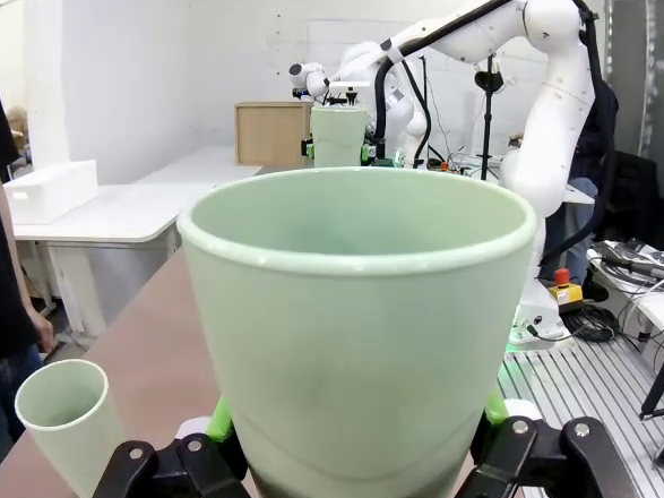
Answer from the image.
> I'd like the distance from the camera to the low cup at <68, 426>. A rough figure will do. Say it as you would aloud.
Twenty-three centimetres
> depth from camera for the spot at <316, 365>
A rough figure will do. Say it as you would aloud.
Seven centimetres
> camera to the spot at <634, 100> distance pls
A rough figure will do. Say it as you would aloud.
Two hundred sixty-nine centimetres
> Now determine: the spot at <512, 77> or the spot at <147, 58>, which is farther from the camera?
The spot at <512, 77>
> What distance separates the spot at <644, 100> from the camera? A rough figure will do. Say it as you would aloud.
Two hundred fifty-six centimetres
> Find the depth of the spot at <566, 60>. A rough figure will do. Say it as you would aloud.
Sixty centimetres
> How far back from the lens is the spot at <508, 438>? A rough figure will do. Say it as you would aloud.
Nine centimetres
